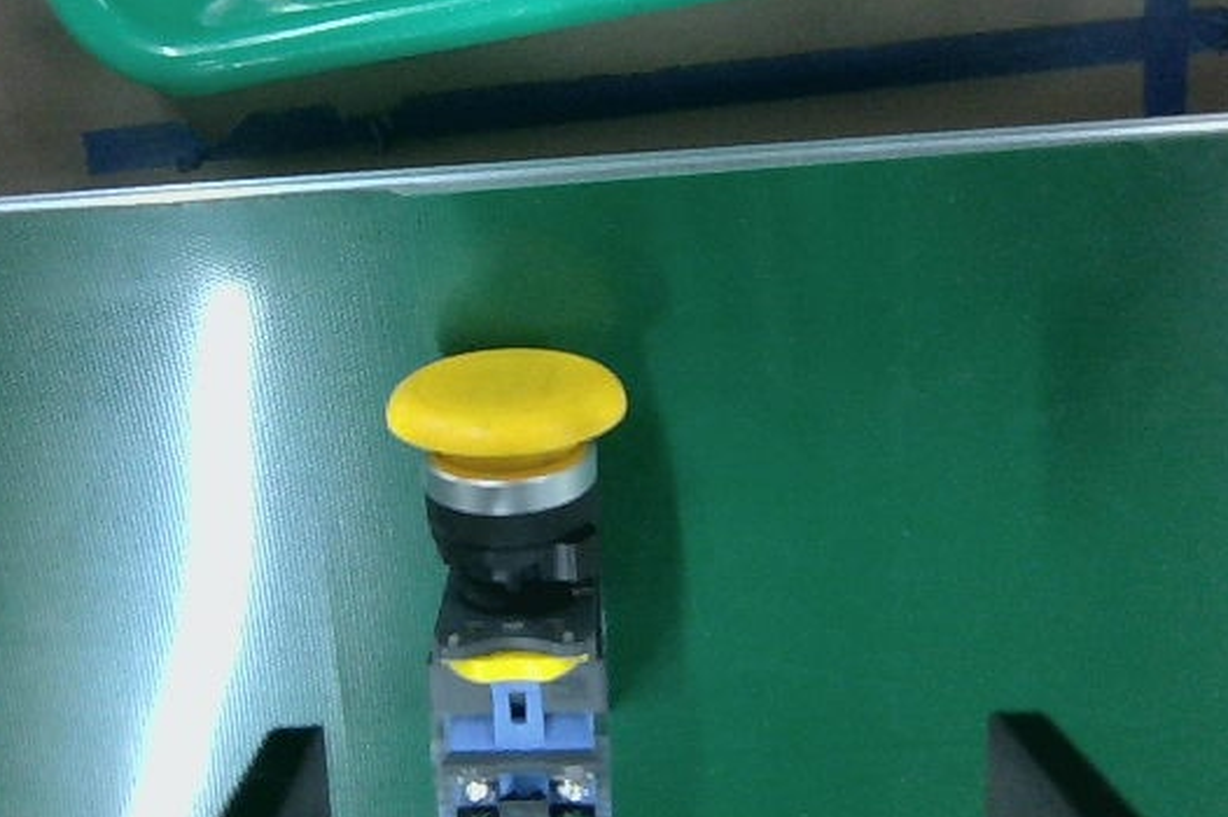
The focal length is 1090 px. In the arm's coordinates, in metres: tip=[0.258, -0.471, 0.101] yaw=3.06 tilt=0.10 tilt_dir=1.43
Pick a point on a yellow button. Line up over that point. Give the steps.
Yellow button: at (489, 409)
Spot straight below the gripper: (633, 602)
Gap right in the image ≈ -0.024 m
Gap up in the image ≈ 0.045 m
Image right, in the arm's axes = (cos(yaw), sin(yaw)) = (cos(3.06), sin(3.06)) = (-0.997, 0.082)
Image up, in the arm's axes = (-sin(yaw), cos(yaw)) = (-0.082, -0.997)
Move = gap right · image right + gap up · image up = -0.024 · (-0.997, 0.082) + 0.045 · (-0.082, -0.997) = (0.020, -0.047) m
New position = tip + move = (0.258, -0.471) + (0.020, -0.047) = (0.278, -0.518) m
Length of the move = √(0.020² + (-0.047)²) = 0.051 m
Already lined up (within 0.02 m)? 0.051 ≥ 0.02, so no
